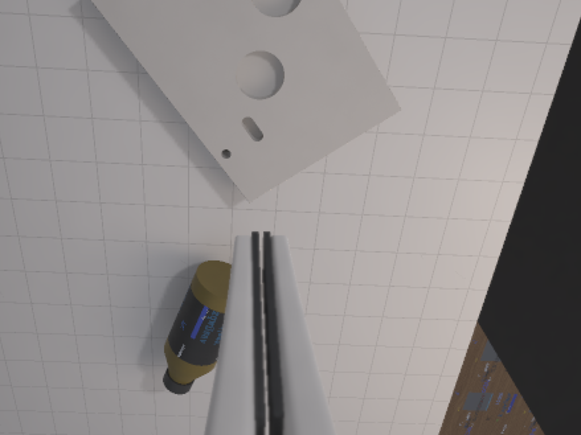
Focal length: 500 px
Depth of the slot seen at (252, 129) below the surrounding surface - 0.008 metres
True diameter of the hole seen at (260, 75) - 0.036 metres
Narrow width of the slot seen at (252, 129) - 0.009 metres
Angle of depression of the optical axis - 60°
